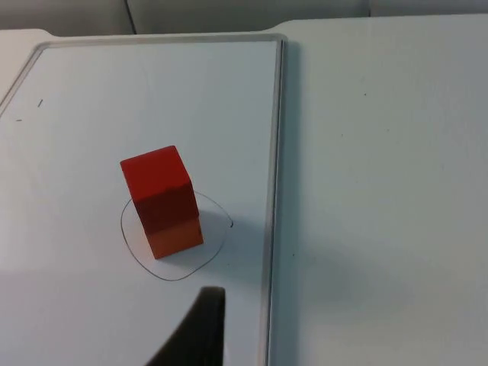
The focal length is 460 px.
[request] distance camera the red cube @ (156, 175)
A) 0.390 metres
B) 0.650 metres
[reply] A
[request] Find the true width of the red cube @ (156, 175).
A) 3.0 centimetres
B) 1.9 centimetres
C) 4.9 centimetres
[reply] C
